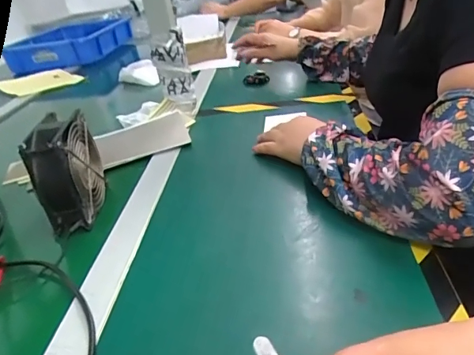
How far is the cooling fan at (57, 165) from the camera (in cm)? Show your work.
Edge pixels: (44, 116), (89, 229)
Real size ≈ 15.1 cm
Apparent size = √((89 − 44)² + (229 − 116)²) = 122 px
Focal length ≈ 440 px
Distance from the camera = focal length × real size ÷ apparent size = 440 × 15.1 ÷ 122 = 54.5 cm
